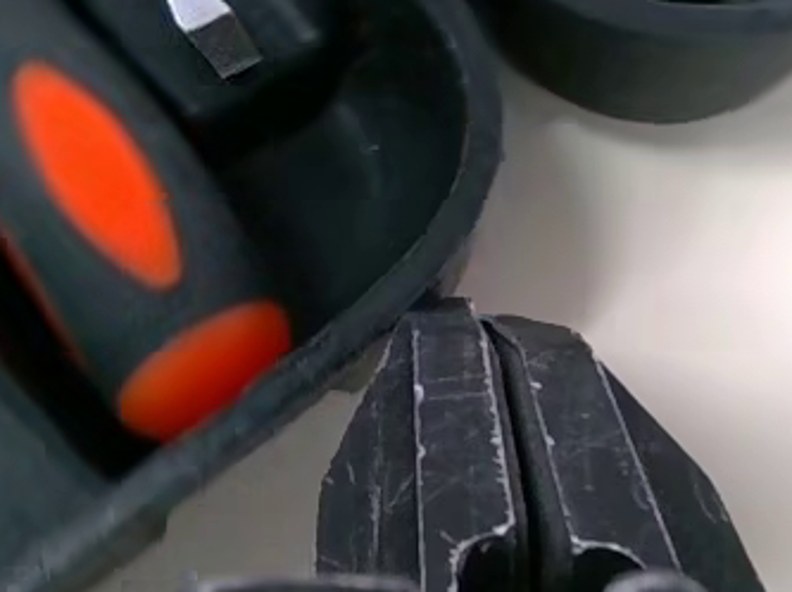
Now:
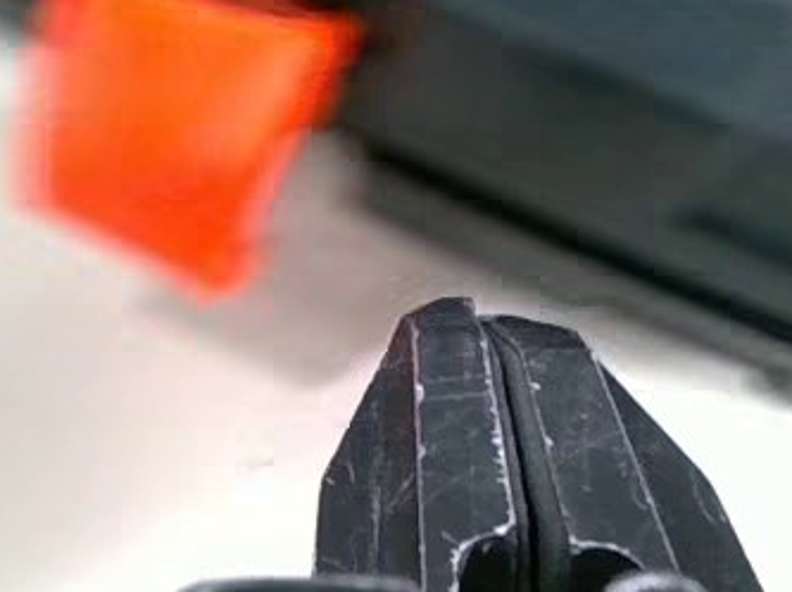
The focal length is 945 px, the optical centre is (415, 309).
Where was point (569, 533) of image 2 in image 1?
on the gripper
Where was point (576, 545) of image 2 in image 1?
on the gripper
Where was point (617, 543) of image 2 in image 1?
on the gripper
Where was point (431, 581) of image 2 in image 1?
on the gripper
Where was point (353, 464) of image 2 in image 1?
on the gripper
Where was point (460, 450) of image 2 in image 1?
on the gripper
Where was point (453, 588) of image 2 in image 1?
on the gripper
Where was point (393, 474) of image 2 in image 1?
on the gripper
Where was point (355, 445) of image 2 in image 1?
on the gripper
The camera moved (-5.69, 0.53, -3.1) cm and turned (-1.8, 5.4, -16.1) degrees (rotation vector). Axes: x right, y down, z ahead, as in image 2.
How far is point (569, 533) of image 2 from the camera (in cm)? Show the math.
Match in image 1: it moves with the camera, so can't triangulate
Depth ≈ 6.2 cm
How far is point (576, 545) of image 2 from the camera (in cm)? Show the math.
Match in image 1: it moves with the camera, so can't triangulate
Depth ≈ 6.2 cm
